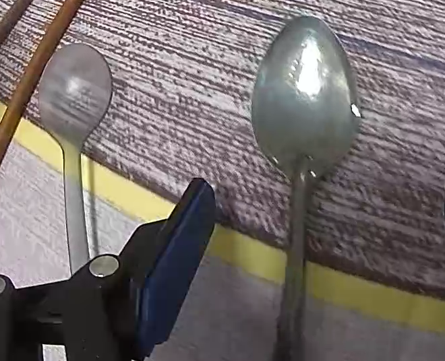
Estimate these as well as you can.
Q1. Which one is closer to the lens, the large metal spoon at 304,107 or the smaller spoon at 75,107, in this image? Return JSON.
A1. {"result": "large metal spoon"}

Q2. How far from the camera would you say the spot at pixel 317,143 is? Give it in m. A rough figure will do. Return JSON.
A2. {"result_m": 0.13}

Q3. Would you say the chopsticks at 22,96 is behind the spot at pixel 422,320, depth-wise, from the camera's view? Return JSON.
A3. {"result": true}

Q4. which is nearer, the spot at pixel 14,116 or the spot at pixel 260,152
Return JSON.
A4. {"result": "spot at pixel 260,152"}

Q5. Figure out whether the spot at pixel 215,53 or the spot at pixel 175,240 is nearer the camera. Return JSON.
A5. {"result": "spot at pixel 175,240"}

